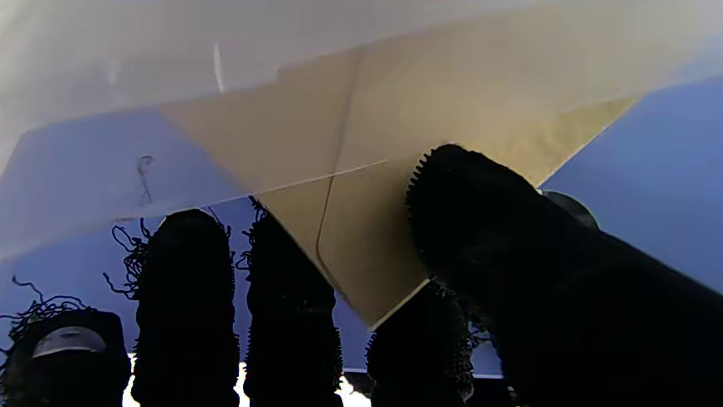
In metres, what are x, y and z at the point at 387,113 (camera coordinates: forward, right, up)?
(0.113, 0.006, 0.021)

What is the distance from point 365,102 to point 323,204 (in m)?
0.027

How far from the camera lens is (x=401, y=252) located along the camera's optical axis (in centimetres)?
10.6

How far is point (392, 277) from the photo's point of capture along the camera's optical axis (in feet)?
0.344

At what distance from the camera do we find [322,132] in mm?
109

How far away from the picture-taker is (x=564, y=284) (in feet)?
0.218

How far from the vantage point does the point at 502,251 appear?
0.248 ft

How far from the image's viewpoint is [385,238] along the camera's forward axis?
0.106 metres

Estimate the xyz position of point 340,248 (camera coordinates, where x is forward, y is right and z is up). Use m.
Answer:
(0.103, -0.005, -0.010)

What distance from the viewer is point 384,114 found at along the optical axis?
0.113 meters

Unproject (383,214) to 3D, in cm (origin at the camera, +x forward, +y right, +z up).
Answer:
(10.7, 0.5, -0.3)

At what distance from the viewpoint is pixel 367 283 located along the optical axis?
0.104 metres

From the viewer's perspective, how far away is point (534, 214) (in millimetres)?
78
